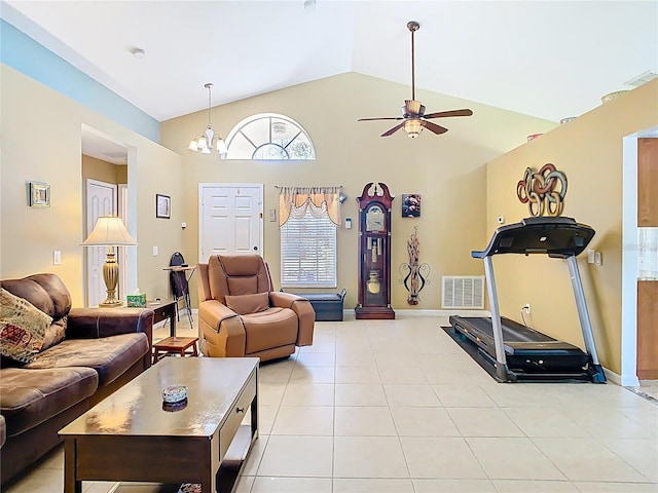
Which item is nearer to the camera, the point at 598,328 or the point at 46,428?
the point at 46,428

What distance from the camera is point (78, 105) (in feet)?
12.8

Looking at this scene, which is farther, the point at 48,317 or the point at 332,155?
the point at 332,155

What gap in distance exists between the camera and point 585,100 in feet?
16.2

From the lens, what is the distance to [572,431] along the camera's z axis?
2545 millimetres

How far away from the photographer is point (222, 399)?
6.21 ft

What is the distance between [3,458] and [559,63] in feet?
18.9

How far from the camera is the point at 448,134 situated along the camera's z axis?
20.7ft

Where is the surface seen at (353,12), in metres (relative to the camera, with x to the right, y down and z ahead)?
(0.28, -2.71, 4.49)

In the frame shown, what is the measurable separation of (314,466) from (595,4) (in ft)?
14.0

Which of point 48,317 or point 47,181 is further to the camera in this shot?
point 47,181

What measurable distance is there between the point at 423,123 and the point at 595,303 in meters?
2.34

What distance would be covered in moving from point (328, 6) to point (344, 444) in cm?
431

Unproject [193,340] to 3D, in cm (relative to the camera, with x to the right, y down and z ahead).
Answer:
(-129, 90, 370)

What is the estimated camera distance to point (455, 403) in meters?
3.00

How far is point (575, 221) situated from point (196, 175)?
17.5 ft

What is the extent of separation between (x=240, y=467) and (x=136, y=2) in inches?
151

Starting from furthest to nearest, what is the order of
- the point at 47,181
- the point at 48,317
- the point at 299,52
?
1. the point at 299,52
2. the point at 47,181
3. the point at 48,317

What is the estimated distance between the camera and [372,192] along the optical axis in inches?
244

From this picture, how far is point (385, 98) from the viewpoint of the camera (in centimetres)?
628

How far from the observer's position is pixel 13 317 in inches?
97.0

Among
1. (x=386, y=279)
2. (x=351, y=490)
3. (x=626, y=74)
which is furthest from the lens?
(x=386, y=279)

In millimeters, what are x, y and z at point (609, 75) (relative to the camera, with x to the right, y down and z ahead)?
(3076, -1879, 4250)
